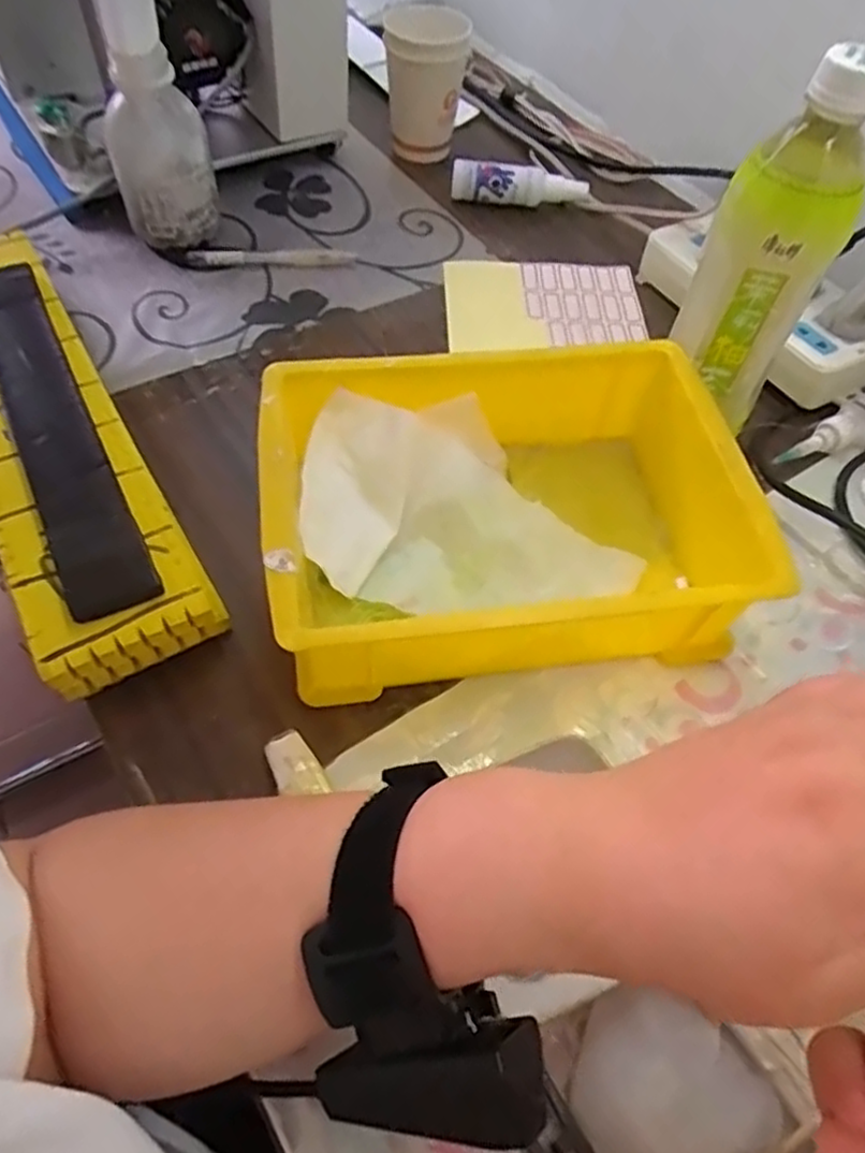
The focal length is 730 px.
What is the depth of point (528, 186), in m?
0.607
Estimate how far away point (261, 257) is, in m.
0.554
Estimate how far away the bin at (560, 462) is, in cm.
39.4
